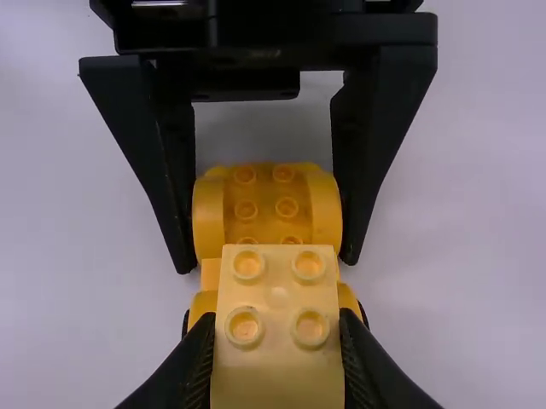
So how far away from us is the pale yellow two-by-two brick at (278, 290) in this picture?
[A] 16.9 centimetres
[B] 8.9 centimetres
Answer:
B
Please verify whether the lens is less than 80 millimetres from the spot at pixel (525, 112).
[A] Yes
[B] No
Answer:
B
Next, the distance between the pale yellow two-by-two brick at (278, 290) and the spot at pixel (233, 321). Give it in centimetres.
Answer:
1.4 centimetres
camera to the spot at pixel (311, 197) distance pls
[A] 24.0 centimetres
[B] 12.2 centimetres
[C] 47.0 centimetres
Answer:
B
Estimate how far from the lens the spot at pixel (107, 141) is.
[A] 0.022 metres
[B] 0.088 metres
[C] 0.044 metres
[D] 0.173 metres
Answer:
D
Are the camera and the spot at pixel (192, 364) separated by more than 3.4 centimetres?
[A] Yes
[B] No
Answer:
A
